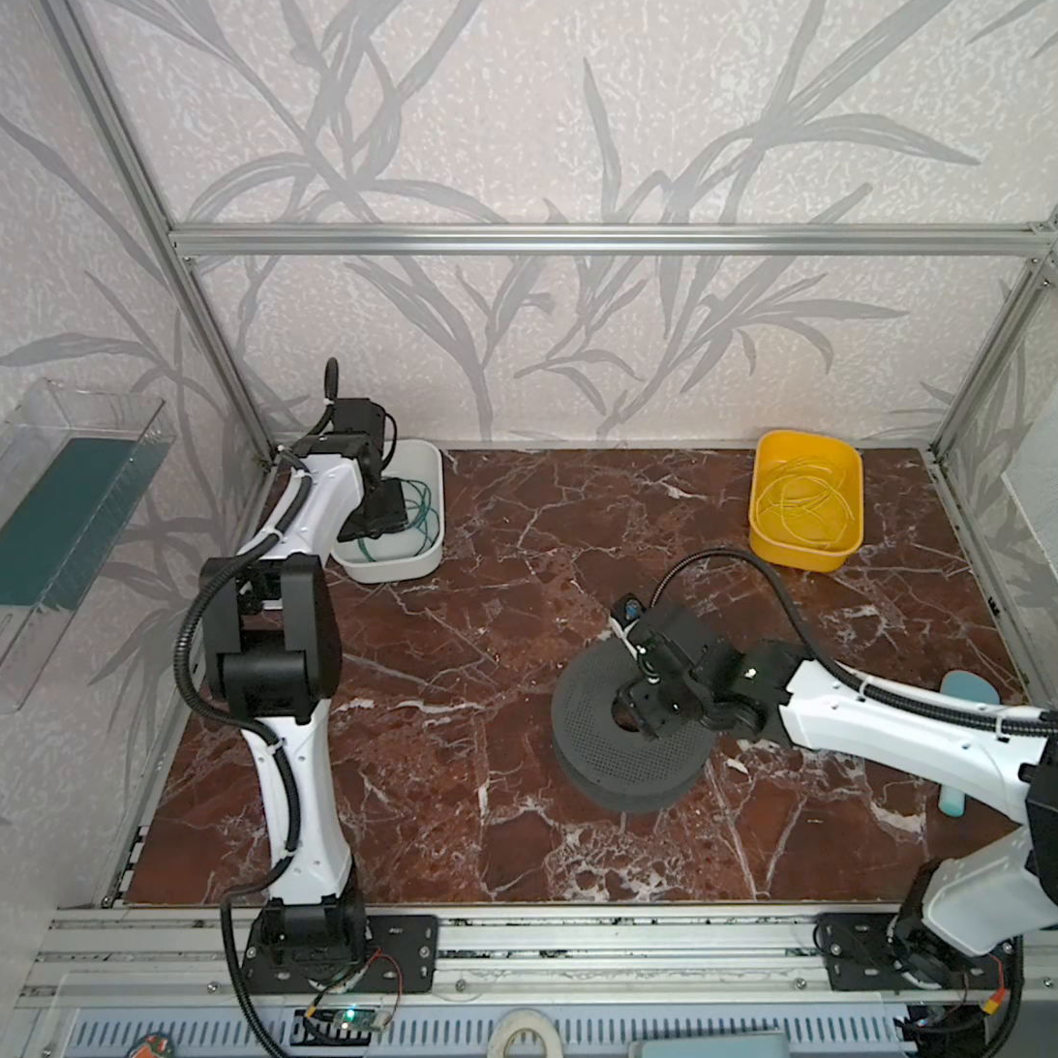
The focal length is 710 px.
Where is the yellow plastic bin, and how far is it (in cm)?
(805, 506), 113.4 cm
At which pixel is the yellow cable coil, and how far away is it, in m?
(810, 500), 1.135 m
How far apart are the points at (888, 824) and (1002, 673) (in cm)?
28.7
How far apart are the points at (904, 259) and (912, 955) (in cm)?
86.6
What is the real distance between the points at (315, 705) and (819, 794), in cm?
60.9
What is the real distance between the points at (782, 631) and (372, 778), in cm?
58.3
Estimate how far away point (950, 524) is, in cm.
114.0
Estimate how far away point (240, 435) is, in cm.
120.0
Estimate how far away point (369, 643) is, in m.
0.998
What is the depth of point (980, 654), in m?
0.987
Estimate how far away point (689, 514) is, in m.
1.153
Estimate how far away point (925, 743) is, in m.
0.497
